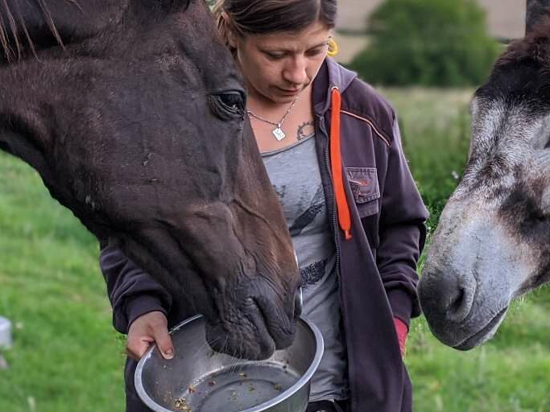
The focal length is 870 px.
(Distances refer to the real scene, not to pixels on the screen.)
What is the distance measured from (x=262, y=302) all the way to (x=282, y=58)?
2.41ft

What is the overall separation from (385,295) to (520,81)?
768 millimetres

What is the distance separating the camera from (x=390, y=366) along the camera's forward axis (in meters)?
2.76

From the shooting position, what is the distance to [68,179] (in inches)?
98.6

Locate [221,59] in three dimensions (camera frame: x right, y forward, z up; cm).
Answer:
(-15, 250, 42)

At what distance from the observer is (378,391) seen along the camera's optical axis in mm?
2738

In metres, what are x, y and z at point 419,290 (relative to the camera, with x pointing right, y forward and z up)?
(0.41, 2.46, -0.24)

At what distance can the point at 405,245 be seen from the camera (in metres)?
2.88

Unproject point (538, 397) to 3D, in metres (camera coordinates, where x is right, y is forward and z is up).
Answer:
(1.62, 5.35, -1.17)

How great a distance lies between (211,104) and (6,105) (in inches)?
22.3

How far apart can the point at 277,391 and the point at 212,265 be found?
0.57 meters

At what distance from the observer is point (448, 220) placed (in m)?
2.45

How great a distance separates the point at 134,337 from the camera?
8.86ft

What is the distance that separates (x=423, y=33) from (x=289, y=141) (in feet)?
66.8

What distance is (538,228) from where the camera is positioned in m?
2.47

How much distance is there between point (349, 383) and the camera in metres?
2.76

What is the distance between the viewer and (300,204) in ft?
9.14

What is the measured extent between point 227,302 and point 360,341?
1.64ft
